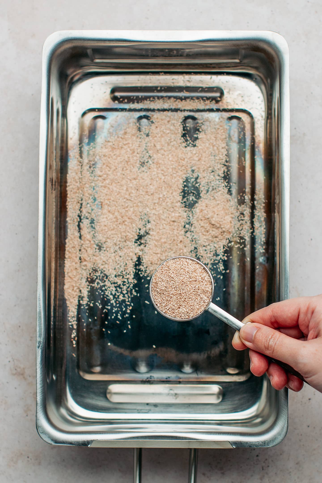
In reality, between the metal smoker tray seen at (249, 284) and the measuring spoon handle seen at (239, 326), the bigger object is the metal smoker tray.
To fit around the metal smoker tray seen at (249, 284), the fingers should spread 20.0 cm.
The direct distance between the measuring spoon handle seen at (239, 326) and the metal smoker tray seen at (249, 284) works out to 6.0 cm.
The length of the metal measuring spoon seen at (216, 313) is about 13.2 cm.
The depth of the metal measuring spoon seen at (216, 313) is 29.2 cm.
